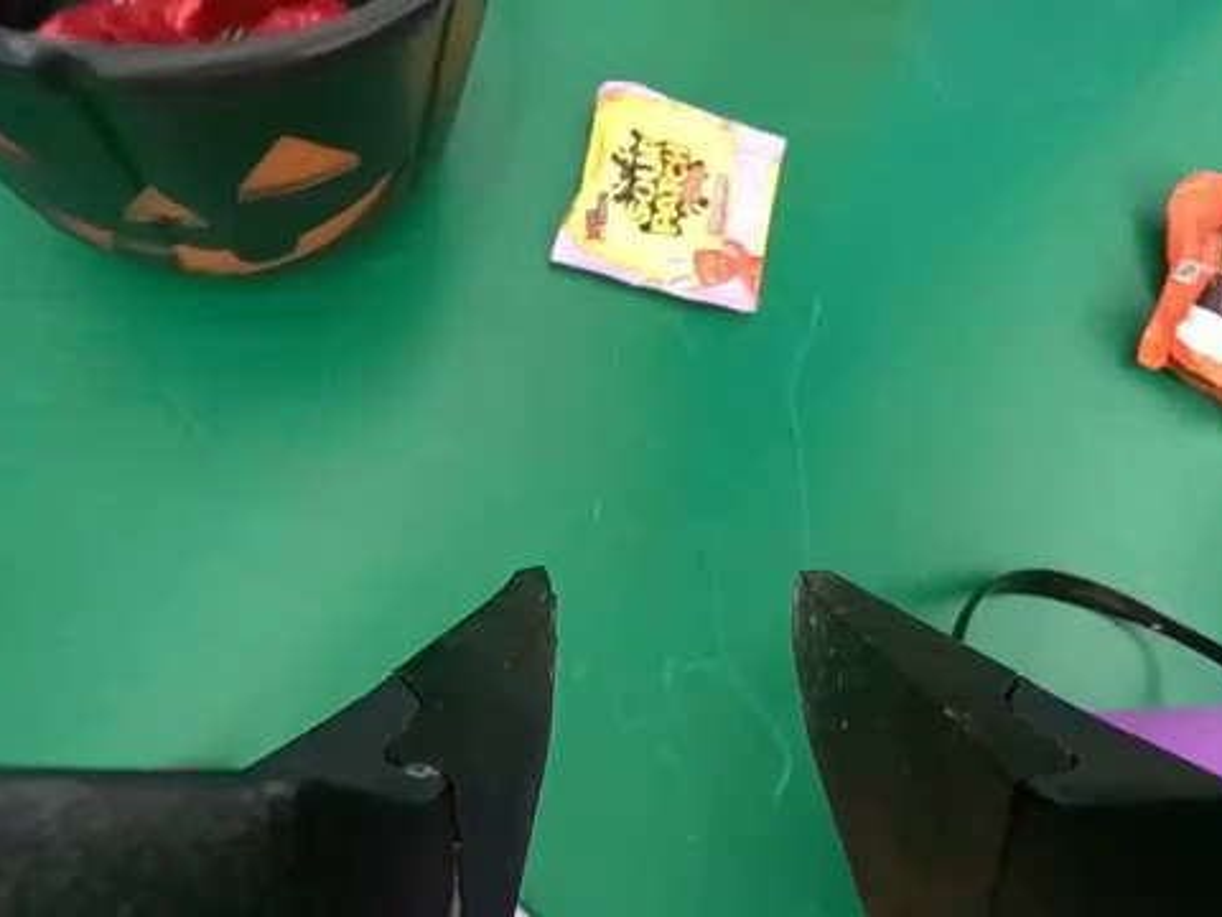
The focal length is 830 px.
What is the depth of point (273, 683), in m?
0.253
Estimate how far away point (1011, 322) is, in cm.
35.3
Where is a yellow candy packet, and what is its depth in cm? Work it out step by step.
Location: (663, 230)
Opposite edges: (583, 169), (766, 222)
Size in pixels = sqrt((766 - 583)^2 + (222 - 169)^2) = 191 px
Actual size ≈ 7.6 cm
Distance from the camera = focal length * actual size / size in pixels = 830 * 7.6 / 191 = 33.0 cm
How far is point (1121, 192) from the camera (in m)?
0.386
